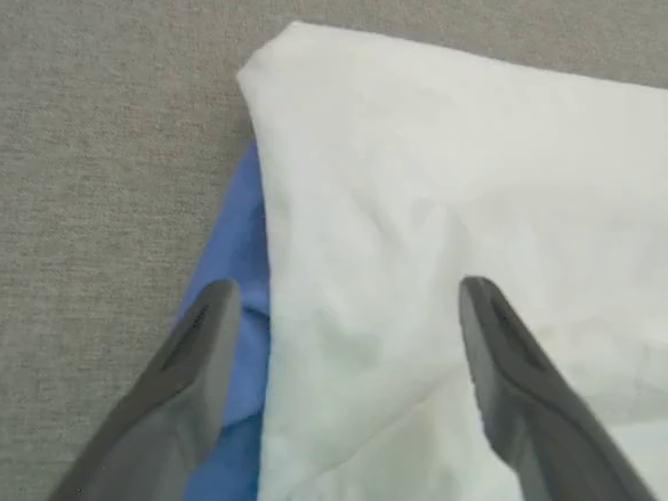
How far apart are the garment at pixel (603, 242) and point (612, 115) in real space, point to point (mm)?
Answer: The real-world distance between the garment at pixel (603, 242) and point (612, 115) is approximately 64 mm.
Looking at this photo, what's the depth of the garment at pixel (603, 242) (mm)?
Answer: From the viewpoint of this photo, the garment at pixel (603, 242) is 197 mm away.
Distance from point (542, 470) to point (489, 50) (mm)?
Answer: Measured point to point, point (489, 50) and point (542, 470) are 207 mm apart.
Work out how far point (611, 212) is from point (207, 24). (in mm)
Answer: Measured point to point, point (611, 212) and point (207, 24) are 166 mm apart.
